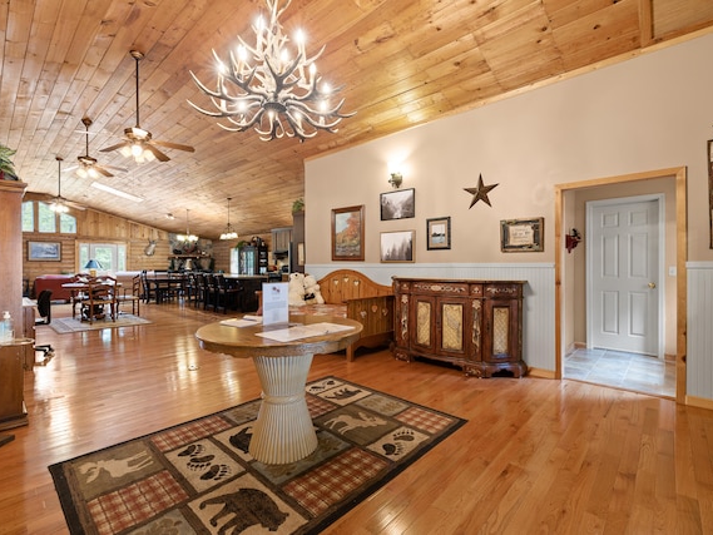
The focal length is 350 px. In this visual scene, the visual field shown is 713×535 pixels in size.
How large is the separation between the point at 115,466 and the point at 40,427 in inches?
39.8

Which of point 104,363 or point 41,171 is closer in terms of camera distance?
point 104,363

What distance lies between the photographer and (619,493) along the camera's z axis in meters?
1.79

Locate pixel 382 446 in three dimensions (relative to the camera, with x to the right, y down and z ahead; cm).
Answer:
(17, 116, 225)

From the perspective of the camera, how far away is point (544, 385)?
134 inches

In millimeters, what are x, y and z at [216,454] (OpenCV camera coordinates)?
(-866, 1152, 2153)

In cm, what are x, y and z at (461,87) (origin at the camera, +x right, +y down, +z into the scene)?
(117, -201, 387)

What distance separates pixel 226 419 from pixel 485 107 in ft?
13.6

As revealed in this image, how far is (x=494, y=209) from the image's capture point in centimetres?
401

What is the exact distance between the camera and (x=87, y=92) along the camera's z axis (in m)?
4.61

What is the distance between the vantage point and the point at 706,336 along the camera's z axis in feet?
9.45

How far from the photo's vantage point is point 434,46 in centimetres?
338

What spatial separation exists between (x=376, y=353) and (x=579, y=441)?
8.34 ft

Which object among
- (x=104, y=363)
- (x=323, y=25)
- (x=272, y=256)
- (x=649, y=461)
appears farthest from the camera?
(x=272, y=256)

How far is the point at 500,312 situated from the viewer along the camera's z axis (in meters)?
3.61

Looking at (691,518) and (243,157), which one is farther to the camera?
(243,157)

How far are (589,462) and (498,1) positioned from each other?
342 centimetres

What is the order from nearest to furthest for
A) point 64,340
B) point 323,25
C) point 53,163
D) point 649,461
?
point 649,461
point 323,25
point 64,340
point 53,163

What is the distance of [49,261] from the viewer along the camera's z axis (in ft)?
39.8

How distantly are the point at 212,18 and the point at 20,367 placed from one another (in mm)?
3317

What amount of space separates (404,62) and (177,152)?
4.92 meters

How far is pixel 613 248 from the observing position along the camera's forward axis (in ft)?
15.4

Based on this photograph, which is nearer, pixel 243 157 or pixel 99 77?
pixel 99 77
